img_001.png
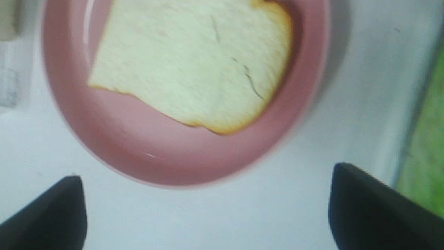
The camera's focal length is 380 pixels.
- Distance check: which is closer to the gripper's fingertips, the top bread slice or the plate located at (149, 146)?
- the top bread slice
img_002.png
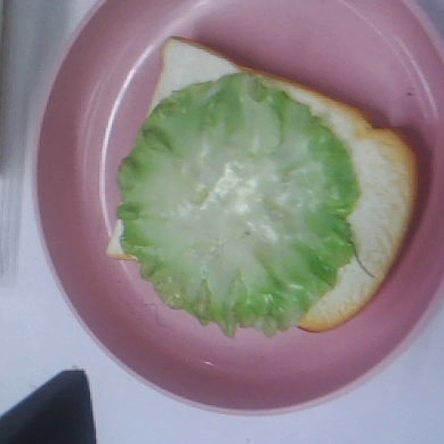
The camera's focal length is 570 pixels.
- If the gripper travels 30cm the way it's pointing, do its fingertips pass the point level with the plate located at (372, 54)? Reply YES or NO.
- YES
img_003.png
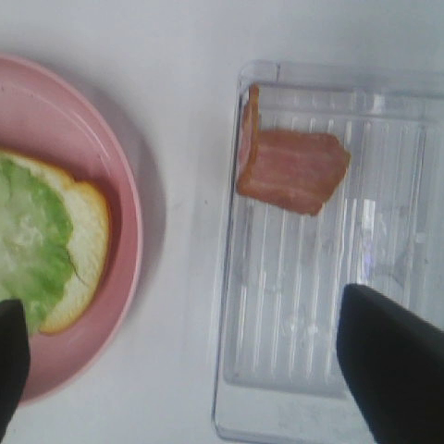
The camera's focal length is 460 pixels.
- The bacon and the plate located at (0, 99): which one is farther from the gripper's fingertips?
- the plate
